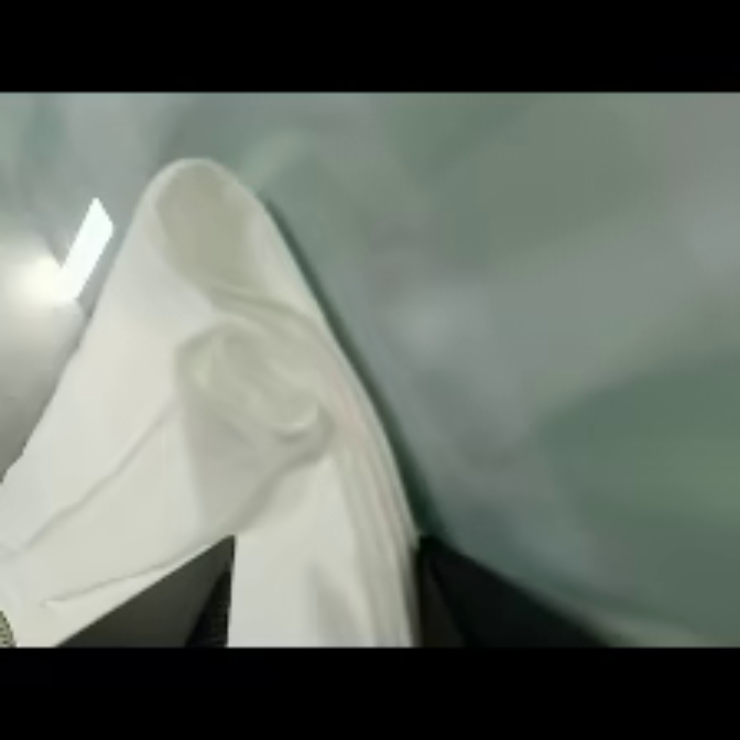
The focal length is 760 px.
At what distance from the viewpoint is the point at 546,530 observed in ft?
0.498

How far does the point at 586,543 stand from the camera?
14.5 centimetres

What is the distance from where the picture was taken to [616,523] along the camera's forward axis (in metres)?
0.137

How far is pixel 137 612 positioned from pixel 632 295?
103 millimetres

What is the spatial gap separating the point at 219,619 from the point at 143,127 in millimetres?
129

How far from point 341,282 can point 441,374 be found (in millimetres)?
32

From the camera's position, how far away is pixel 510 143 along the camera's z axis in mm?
121

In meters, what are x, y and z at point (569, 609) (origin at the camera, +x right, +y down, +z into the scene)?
(0.051, 0.041, 0.156)

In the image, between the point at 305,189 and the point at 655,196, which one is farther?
the point at 305,189

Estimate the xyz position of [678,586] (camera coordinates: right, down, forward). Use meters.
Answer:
(0.062, 0.031, 0.132)

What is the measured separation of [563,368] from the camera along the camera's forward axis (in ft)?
0.434

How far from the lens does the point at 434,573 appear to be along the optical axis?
173mm

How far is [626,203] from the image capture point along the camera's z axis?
10.9 cm

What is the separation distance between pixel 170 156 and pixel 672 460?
144mm

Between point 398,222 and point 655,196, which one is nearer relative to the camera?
point 655,196

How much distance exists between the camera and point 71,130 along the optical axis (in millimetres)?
235

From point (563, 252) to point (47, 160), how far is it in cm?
19.7

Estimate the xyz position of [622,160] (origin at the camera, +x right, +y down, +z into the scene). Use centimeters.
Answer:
(4.2, -3.5, 10.7)

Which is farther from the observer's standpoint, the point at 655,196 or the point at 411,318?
the point at 411,318

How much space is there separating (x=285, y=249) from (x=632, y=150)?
0.090 metres

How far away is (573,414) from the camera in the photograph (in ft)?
0.443
